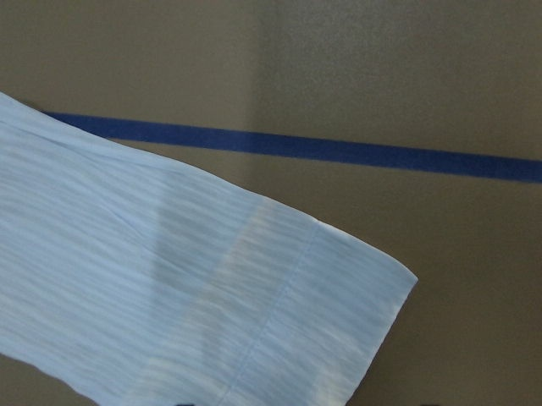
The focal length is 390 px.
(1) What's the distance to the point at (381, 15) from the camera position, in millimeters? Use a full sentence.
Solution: The estimated depth of the point at (381, 15) from the camera is 182 mm.
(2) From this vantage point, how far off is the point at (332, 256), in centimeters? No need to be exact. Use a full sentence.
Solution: Measured from the camera, the point at (332, 256) is 18 cm away.
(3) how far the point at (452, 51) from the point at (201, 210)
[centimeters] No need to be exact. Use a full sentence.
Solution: The 3D distance between the point at (452, 51) and the point at (201, 210) comes to 14 cm.
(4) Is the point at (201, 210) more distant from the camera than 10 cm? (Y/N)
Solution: Y
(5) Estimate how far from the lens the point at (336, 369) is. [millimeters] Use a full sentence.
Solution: In camera coordinates, the point at (336, 369) has a depth of 179 mm.
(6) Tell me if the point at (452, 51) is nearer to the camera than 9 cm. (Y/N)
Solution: N
